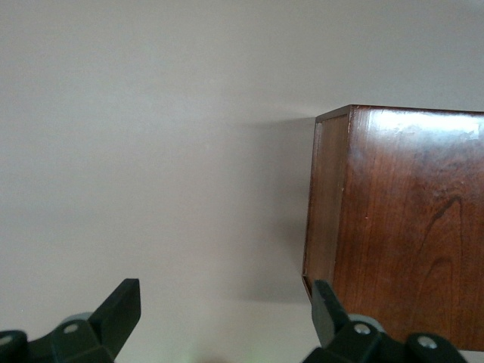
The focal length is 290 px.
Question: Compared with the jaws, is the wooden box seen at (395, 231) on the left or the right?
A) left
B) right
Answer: B)

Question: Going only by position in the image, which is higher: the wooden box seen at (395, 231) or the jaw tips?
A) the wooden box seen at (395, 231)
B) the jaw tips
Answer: A)

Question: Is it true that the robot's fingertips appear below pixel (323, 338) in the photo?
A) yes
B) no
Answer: B)

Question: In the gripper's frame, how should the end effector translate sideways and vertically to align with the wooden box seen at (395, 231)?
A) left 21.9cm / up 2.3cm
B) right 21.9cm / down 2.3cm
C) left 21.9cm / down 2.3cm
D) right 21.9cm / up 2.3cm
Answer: B)

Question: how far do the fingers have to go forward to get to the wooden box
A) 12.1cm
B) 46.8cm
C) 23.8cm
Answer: C)

